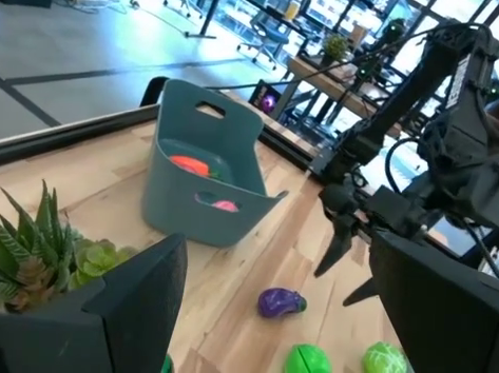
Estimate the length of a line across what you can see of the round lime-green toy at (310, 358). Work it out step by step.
True size: about 4.4 cm
Endpoints: (287, 358), (327, 358)
Apparent size = 327 - 287 = 40 px
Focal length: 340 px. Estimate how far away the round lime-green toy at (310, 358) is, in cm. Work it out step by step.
Depth = focal length * true size / apparent size = 340 * 4.4 / 40 = 37.4 cm
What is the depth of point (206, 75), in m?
3.598
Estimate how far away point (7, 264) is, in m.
0.246
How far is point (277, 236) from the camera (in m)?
0.581
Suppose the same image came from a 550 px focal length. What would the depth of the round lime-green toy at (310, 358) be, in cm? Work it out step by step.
Depth = focal length * true size / apparent size = 550 * 4.4 / 40 = 60.5 cm
